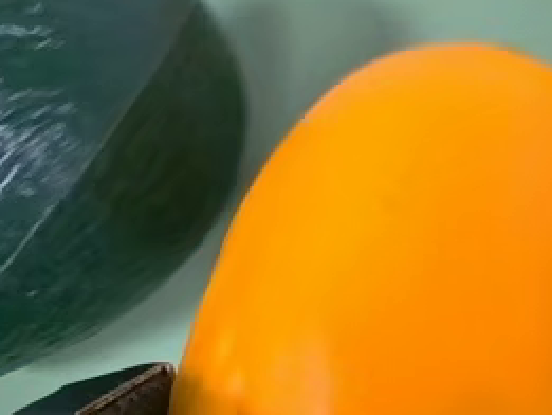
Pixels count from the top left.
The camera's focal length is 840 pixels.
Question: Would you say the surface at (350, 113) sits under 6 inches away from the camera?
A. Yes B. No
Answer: A

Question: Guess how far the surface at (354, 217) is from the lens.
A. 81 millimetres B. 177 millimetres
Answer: A

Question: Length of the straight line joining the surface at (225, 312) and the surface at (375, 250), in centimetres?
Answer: 1.8 centimetres

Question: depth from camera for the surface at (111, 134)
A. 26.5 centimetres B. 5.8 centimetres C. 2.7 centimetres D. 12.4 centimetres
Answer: D

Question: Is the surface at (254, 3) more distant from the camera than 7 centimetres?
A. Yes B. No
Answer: A

